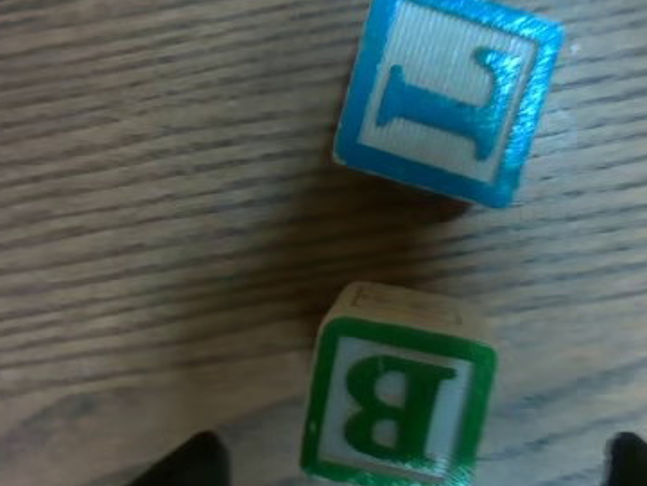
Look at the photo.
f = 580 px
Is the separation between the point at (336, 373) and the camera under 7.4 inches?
Yep.

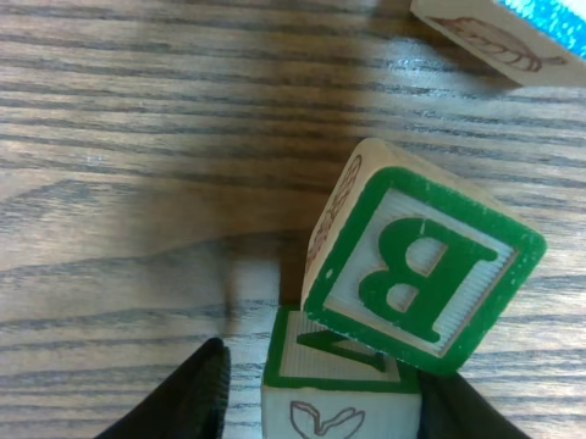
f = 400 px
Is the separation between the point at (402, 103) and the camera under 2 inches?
Nope.

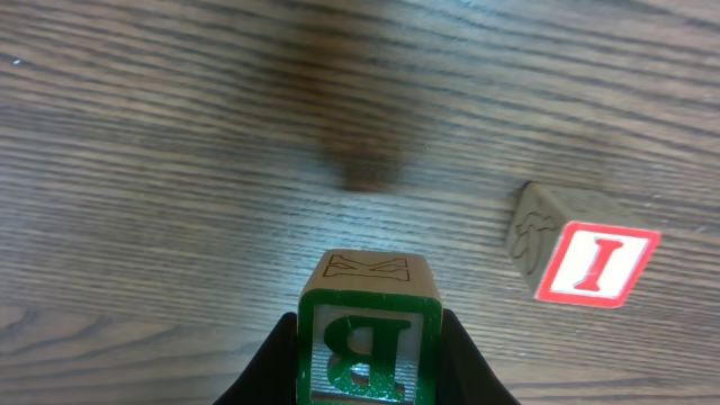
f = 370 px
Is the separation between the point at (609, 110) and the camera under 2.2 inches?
Nope.

